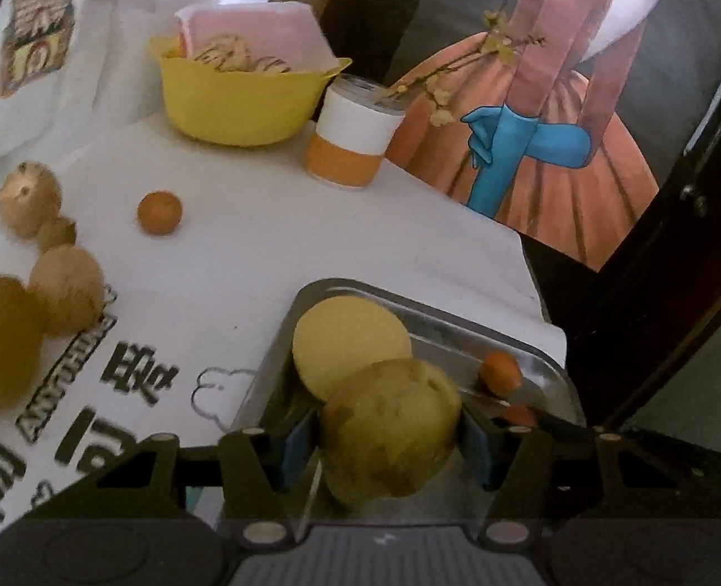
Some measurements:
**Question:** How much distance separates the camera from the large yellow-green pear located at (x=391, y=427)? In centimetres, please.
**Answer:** 11.9 cm.

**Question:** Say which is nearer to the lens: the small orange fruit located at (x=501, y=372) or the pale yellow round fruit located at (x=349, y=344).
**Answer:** The pale yellow round fruit.

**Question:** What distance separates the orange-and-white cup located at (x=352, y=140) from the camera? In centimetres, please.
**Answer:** 38.6 cm.

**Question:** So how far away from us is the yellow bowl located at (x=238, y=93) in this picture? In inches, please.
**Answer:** 13.0 in.

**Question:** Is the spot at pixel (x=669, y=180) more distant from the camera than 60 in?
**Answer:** No.

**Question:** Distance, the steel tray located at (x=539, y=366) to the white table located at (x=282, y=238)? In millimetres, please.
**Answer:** 217 mm.

